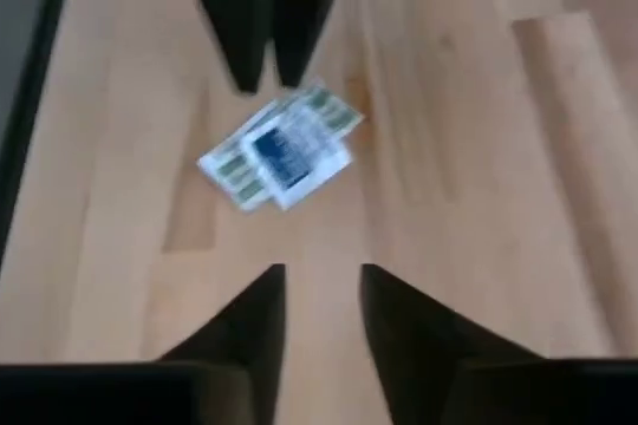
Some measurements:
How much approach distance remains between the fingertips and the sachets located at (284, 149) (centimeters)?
12.6
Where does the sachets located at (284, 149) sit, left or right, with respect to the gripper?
left
